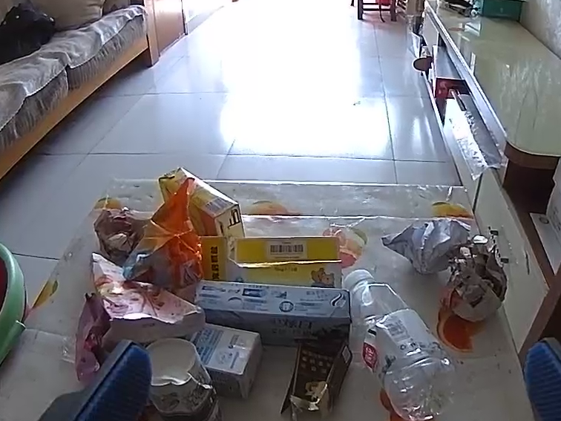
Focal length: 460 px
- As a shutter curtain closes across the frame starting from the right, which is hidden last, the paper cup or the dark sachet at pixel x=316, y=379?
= the paper cup
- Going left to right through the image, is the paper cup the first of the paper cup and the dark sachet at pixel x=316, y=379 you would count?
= yes
